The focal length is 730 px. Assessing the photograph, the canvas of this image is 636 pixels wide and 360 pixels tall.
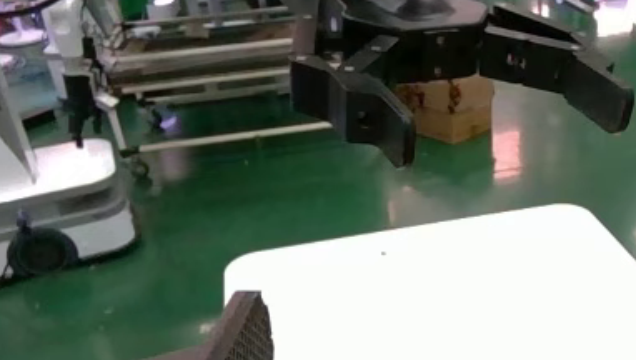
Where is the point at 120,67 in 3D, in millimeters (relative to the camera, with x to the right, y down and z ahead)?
(-723, -413, 2999)

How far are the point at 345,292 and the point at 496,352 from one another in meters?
0.25

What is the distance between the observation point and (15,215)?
2465 mm

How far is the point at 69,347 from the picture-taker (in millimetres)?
2157

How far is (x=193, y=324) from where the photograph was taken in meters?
2.17

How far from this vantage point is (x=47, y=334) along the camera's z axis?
7.303 ft

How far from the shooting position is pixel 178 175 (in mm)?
3116

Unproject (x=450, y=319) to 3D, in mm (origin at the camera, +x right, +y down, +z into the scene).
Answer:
(175, 184, 942)

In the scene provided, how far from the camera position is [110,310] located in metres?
2.30

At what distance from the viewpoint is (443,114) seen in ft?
10.31

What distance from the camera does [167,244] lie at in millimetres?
2624

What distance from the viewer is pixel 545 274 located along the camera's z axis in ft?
3.31

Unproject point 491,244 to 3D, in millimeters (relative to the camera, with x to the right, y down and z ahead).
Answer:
(268, 97, 1096)

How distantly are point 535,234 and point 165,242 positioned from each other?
1.75 meters

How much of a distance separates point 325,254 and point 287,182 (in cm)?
181.6

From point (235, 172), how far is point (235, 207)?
30.7cm
